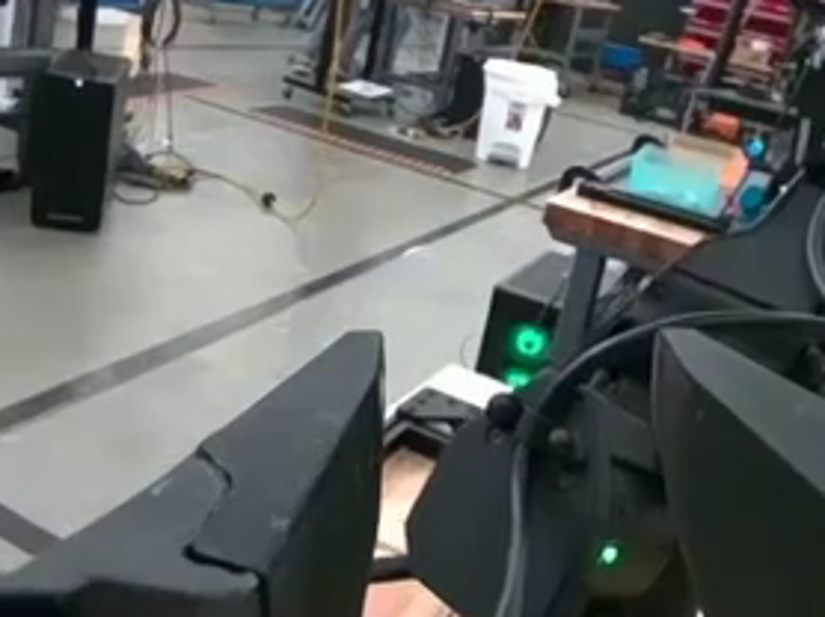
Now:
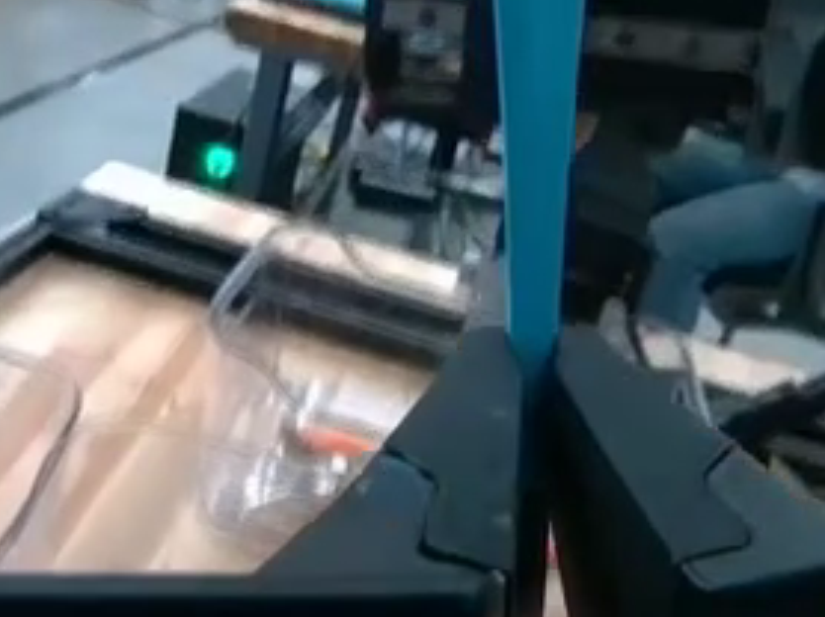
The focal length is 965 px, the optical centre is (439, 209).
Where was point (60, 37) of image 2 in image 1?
[388, 210]
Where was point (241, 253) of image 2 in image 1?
hidden
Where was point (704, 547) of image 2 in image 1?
on the gripper
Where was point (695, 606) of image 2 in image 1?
on the gripper
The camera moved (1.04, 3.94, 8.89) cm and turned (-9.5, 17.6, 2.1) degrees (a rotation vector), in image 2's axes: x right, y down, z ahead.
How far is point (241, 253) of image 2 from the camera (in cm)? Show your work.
Match in image 1: hidden, so can't triangulate
Estimated depth ≈ 72.4 cm
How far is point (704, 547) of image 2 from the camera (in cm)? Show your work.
Match in image 1: it moves with the camera, so can't triangulate
Estimated depth ≈ 6.0 cm
